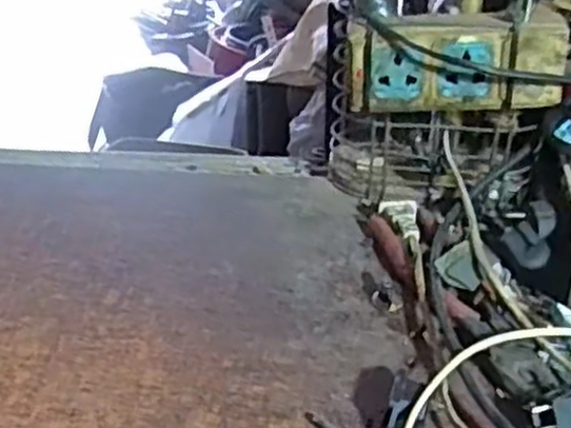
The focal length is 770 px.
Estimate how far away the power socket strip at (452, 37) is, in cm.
49.2
